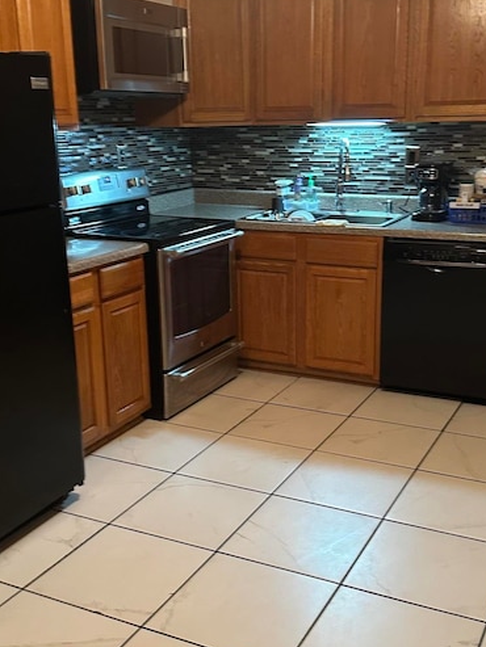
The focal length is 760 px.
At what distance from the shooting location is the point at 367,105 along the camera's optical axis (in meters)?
3.99

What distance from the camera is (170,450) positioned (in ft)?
11.0

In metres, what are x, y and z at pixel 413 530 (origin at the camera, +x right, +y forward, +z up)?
(0.60, 2.68, -0.74)

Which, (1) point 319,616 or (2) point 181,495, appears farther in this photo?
(2) point 181,495

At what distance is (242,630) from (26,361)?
1.13 meters

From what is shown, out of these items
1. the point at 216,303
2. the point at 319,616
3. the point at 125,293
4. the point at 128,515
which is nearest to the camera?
the point at 319,616

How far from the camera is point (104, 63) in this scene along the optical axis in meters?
3.48

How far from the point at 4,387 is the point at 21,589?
0.65 m

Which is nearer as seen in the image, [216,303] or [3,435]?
[3,435]

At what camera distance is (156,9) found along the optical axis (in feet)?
12.6

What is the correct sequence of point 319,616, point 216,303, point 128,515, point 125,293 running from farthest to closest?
point 216,303
point 125,293
point 128,515
point 319,616

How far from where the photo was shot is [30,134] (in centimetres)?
252

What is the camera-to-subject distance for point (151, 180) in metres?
4.51

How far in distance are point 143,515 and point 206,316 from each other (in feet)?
4.44

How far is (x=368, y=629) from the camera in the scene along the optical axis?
2.17 meters

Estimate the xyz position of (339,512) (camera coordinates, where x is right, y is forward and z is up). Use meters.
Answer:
(0.36, 2.81, -0.70)

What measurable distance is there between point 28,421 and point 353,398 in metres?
1.88

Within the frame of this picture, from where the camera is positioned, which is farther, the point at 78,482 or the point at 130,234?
the point at 130,234

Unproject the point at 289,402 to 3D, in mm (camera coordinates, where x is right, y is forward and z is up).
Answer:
(241, 3920, -408)

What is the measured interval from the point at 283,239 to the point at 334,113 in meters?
0.72

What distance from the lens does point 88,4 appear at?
3.42 metres

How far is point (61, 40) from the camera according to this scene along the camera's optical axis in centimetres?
327

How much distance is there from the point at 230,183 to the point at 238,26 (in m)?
0.96
